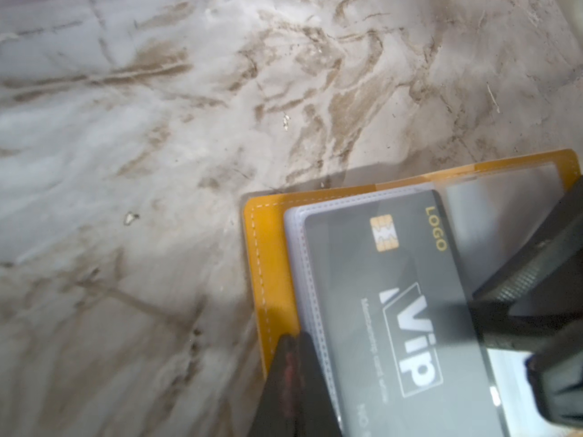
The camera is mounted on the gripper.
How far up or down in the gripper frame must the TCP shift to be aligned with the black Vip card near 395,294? 1.2 cm up relative to the gripper axis.
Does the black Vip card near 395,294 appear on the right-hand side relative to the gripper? Yes
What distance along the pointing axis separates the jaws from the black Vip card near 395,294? It's 1.2 cm.
